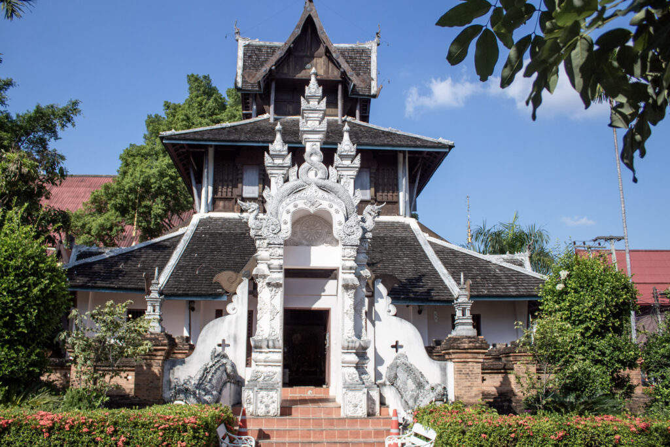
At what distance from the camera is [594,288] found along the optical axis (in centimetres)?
1273

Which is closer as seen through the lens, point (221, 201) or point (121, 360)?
point (121, 360)

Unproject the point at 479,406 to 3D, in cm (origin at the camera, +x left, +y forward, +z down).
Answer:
(-235, 916, 298)

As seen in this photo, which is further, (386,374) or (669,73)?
(386,374)

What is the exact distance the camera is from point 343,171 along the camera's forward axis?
11.7 metres

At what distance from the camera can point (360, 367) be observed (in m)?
10.5

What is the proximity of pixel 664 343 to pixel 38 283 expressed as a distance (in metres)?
11.3

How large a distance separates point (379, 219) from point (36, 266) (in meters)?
10.5

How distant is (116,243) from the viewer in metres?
24.7

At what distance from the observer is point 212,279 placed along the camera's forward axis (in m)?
14.6

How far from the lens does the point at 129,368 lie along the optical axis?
1039cm

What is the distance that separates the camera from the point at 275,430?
9.44 meters

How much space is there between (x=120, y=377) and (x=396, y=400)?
516 centimetres

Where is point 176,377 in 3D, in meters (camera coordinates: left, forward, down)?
(2.98, 10.56, 2.90)

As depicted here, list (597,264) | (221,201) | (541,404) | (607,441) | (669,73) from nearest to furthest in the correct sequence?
(669,73) → (607,441) → (541,404) → (597,264) → (221,201)

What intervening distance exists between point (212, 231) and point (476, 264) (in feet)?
25.7

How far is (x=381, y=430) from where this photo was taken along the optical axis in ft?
31.5

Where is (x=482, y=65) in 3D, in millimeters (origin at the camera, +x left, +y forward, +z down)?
(-757, 2889, -809)

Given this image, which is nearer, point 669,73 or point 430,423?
point 669,73

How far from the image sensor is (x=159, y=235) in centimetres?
2447

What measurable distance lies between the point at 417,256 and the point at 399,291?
6.74 ft

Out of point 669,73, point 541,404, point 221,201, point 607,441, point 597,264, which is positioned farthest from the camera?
point 221,201

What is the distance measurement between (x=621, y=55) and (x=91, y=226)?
920 inches
